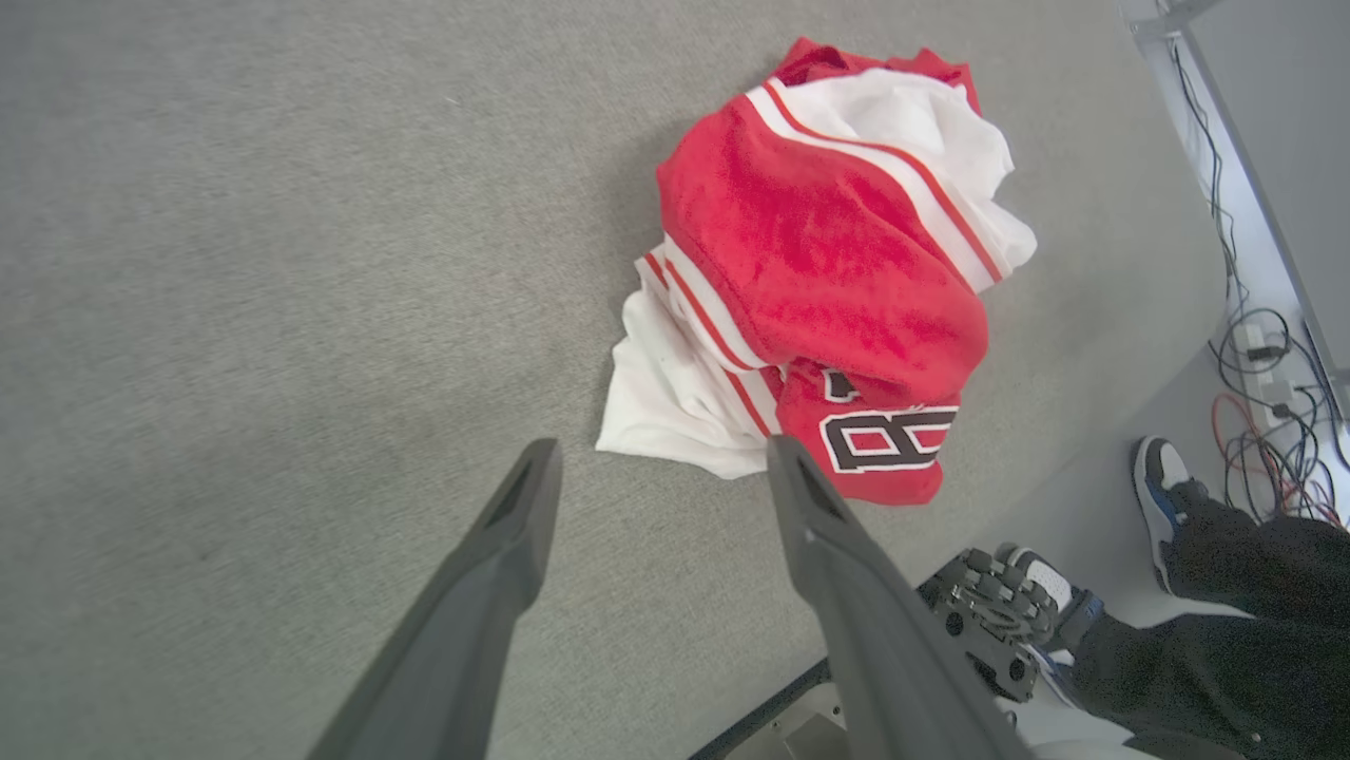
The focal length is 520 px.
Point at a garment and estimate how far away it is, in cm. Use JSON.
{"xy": [804, 315], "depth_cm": 17.3}
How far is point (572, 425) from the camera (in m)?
0.216
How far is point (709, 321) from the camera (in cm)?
18.4
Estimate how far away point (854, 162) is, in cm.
17.8
